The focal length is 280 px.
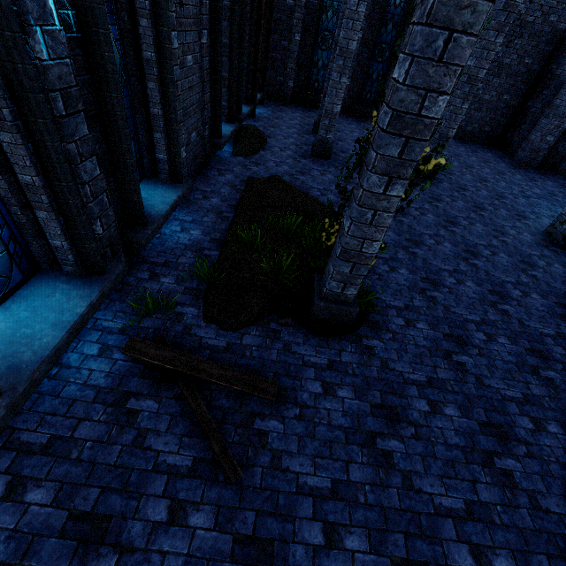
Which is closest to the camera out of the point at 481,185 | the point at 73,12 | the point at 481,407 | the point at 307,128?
the point at 73,12

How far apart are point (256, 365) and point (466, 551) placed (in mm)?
2888

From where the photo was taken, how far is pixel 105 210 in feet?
13.0

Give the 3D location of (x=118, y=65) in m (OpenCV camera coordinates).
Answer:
(-2.55, -3.37, 4.39)

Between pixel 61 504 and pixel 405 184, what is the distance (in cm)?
461

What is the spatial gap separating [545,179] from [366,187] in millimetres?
15602

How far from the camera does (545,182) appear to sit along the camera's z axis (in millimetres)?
12898

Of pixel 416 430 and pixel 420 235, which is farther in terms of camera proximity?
pixel 420 235

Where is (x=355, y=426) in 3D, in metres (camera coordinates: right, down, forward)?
(0.91, 1.79, 3.53)

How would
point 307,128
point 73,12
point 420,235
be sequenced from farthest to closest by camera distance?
point 307,128
point 420,235
point 73,12

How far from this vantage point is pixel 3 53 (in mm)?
2217

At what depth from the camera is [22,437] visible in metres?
2.91

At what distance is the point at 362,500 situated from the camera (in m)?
2.99

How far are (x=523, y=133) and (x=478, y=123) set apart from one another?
2.36 meters

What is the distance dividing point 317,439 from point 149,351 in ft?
7.65

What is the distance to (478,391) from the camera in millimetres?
4195

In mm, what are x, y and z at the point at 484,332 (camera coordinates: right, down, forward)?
(3652, 891, 5137)

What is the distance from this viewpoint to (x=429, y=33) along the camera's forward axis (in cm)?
227

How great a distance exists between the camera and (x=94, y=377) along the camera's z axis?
3463mm

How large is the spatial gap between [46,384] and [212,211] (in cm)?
450

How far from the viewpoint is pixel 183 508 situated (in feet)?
8.89

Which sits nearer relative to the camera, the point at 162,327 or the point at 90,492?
the point at 90,492
